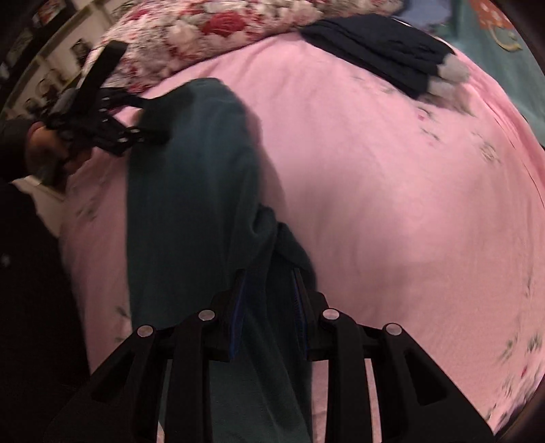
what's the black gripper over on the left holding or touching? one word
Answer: Fabric
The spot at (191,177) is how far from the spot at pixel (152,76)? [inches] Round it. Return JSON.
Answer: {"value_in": 12}
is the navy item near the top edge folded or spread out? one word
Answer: Folded
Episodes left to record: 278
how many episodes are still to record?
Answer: 278 episodes
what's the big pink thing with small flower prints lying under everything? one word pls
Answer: Bedsheet
